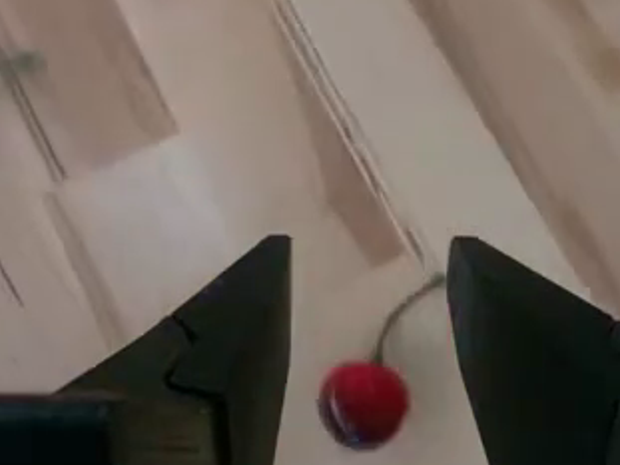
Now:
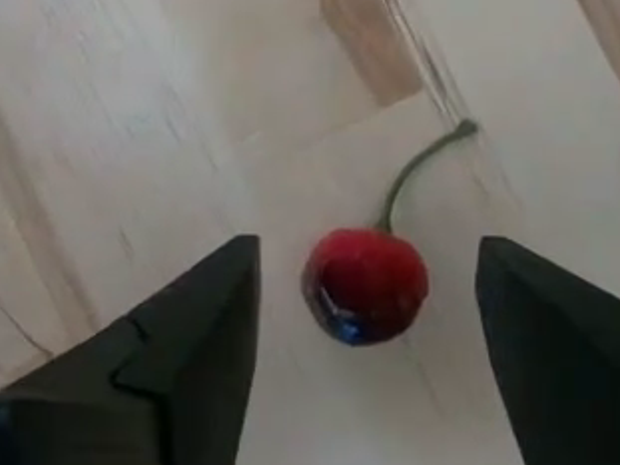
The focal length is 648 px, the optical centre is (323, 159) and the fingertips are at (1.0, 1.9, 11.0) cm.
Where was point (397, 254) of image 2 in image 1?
[387, 379]
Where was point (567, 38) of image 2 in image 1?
[512, 212]
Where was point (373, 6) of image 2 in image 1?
[365, 194]
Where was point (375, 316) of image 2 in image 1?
[372, 425]
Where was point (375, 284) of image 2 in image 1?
[370, 401]
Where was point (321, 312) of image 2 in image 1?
[332, 426]
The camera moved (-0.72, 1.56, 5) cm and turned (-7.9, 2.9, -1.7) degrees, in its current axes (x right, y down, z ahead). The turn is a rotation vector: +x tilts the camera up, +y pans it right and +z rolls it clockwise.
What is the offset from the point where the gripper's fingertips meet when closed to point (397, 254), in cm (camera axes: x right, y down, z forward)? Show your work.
Same point in image 1: (387, 379)
Lens distortion: small
Without the rotation = (387, 379) rotated by (7.9, -2.9, 1.7) degrees = (347, 284)
Parallax in x = 347 − 397 = -50 px
Pixels from centre = 347 − 323 = 24 px
Depth = (focal length × move right − pixels from centre × move ahead) / parallax = (648 × (-0.72) − 24 × 5) / (-50) = (-466.56 − 120) / (-50) = -586.56 / (-50) = 11.7 cm
Right of the camera = (x − centre x) × depth / focal length = (397 − 323) × 11.7 / 648 = 1.3 cm
Down from the camera = (y − centre y) × depth / focal length = (254 − 159) × 11.7 / 648 = 1.7 cm
Offset = (right, down, depth) − fingertips = (1.3, 1.7, 11.7) − (1.0, 1.9, 11.0) = (0.3, -0.2, 0.7) cm
Between the fingers? maybe
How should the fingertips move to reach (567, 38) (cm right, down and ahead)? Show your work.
Same point in image 1: (512, 212)
Lens distortion: small
Without the rotation = (512, 212) rotated by (7.9, -2.9, 1.7) degrees = (476, 127)
Parallax in x = 476 − 567 = -91 px
Pixels from centre = 476 − 323 = 153 px
Depth = (focal length × move right − pixels from centre × move ahead) / parallax = (648 × (-0.72) − 153 × 5) / (-91) = (-466.56 − 765) / (-91) = -1231.56 / (-91) = 13.5 cm
Right of the camera = (x − centre x) × depth / focal length = (567 − 323) × 13.5 / 648 = 5.1 cm
Down from the camera = (y − centre y) × depth / focal length = (38 − 159) × 13.5 / 648 = -2.5 cm
Offset = (right, down, depth) − fingertips = (5.1, -2.5, 13.5) − (1.0, 1.9, 11.0) = (4.1, -4.4, 2.5) cm
Between the fingers? no
